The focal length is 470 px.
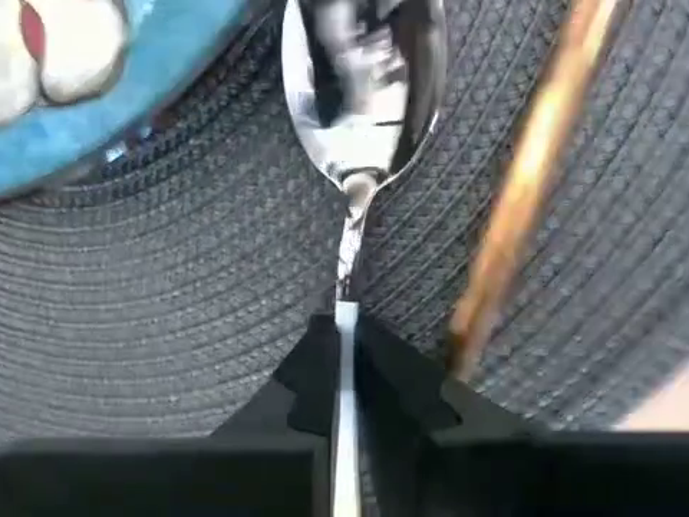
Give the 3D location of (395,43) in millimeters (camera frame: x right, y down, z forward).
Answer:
(10, -44, 97)

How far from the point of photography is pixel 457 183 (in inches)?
4.06

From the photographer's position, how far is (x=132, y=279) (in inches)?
4.75

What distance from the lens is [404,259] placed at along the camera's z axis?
0.350 feet

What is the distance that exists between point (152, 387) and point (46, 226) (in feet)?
0.179

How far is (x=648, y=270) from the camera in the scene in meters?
0.099

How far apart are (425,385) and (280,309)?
51 mm

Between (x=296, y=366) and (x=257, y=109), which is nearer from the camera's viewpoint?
(x=296, y=366)

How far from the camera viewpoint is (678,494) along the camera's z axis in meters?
0.038

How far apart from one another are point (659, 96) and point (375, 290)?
6.8cm

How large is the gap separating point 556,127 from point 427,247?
0.035 m

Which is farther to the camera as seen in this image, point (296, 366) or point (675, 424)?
point (675, 424)

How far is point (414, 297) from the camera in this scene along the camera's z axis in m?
0.107

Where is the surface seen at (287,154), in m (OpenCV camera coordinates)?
(-0.014, -0.025, 0.110)

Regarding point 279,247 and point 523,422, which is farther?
point 279,247

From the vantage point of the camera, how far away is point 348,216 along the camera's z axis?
10.6 cm

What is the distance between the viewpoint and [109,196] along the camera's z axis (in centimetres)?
12.0
